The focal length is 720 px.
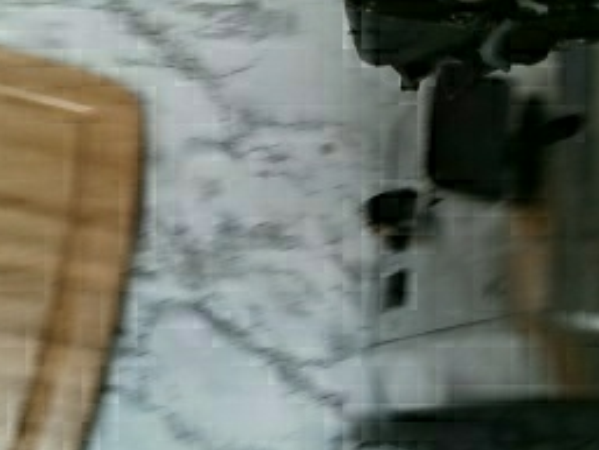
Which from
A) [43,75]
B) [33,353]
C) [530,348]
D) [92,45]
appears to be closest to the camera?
[530,348]

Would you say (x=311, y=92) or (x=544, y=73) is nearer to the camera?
(x=544, y=73)

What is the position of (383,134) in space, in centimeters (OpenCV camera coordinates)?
(4.4, -4.8, 37.8)

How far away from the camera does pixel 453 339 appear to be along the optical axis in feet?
0.788

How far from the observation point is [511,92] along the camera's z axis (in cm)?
22.2

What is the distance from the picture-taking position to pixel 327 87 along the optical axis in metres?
0.378

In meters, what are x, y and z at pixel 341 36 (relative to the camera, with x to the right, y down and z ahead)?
(0.023, -0.102, 0.386)

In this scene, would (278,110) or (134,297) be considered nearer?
(134,297)

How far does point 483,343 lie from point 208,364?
15.1cm

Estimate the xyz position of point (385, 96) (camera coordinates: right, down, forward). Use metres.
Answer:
(0.046, -0.069, 0.383)

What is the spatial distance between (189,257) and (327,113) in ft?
0.343

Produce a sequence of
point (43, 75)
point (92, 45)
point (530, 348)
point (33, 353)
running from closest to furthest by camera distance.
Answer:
point (530, 348)
point (33, 353)
point (43, 75)
point (92, 45)

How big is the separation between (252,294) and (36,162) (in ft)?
0.379

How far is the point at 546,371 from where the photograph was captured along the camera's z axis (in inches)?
8.01

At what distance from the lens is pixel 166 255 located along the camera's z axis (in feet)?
1.120

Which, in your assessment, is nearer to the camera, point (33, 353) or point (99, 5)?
point (33, 353)

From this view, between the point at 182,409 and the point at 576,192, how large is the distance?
203 mm

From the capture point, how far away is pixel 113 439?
318 millimetres

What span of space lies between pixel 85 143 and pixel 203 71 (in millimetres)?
75

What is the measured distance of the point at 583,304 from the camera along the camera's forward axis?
0.633ft

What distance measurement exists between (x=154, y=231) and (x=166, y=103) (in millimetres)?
66

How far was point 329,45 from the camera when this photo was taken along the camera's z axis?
0.384m

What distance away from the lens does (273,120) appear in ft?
1.207
